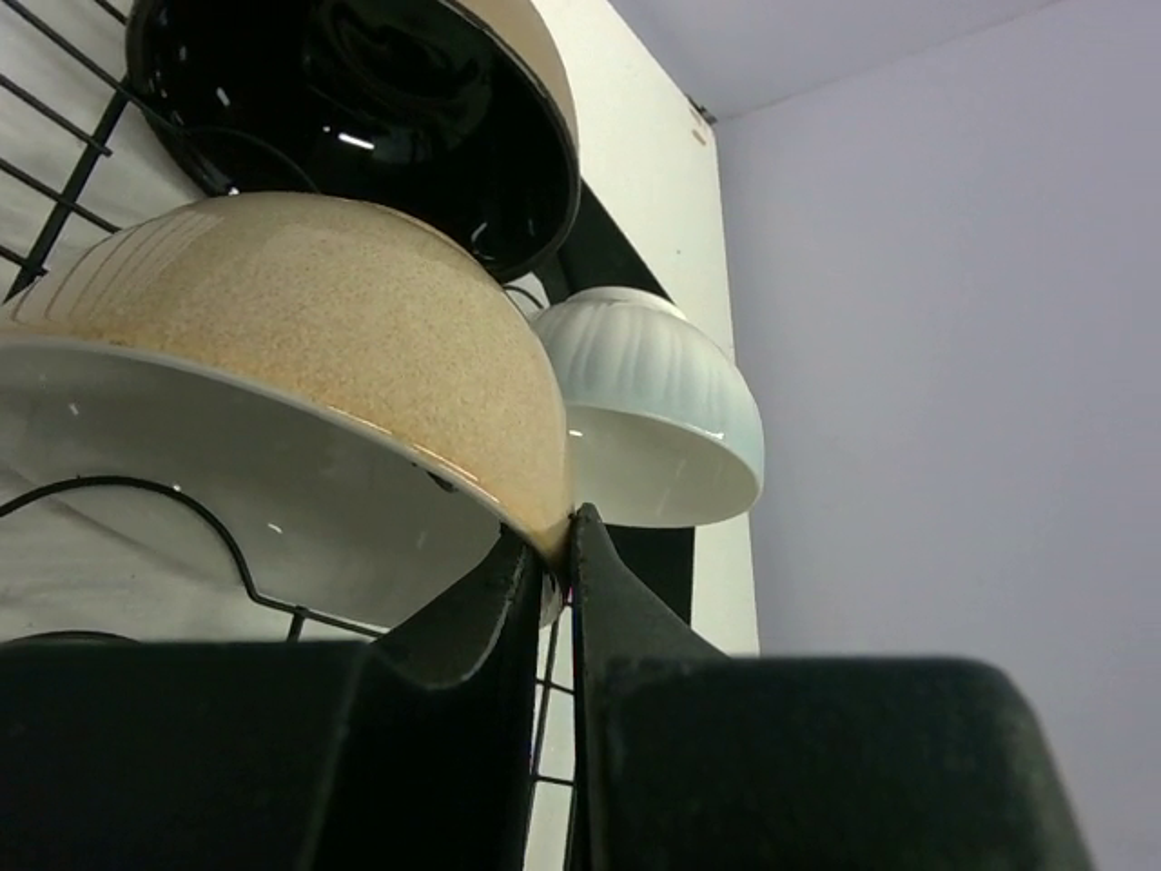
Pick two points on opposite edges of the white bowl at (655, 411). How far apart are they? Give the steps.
True span ~ 9.9 cm
Edge pixels: (625, 287), (686, 528)
Span in the image = sqrt((686 - 625)**2 + (528 - 287)**2) = 249 px
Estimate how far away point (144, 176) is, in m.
0.183
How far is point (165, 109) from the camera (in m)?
0.173
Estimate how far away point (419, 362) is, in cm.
11.0
